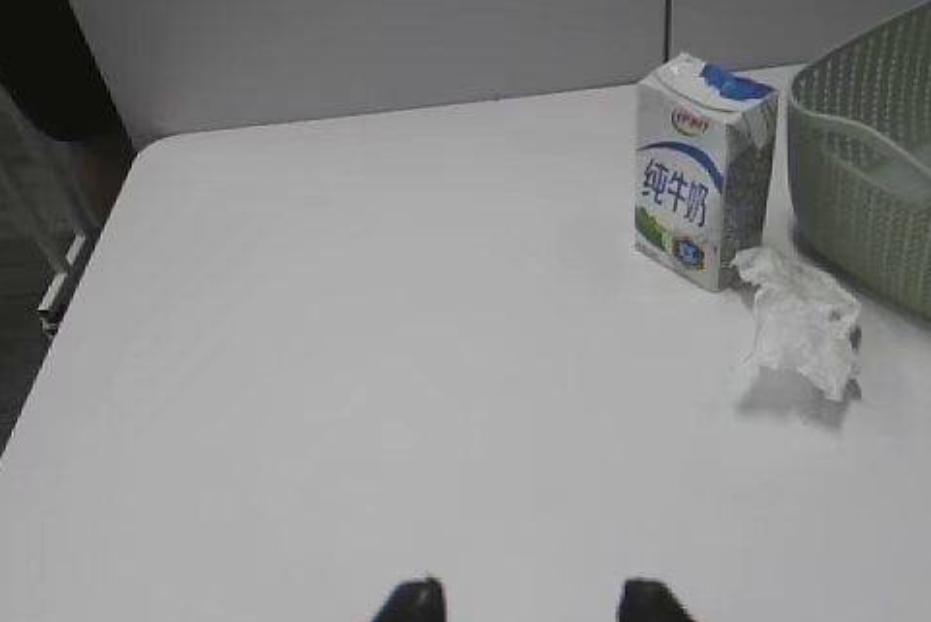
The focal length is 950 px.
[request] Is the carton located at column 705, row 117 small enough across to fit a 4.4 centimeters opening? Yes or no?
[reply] No.
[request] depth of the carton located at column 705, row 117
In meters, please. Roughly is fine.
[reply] Roughly 0.47 meters.
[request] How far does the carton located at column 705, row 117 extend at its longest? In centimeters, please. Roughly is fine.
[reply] Roughly 11 centimeters at its longest.
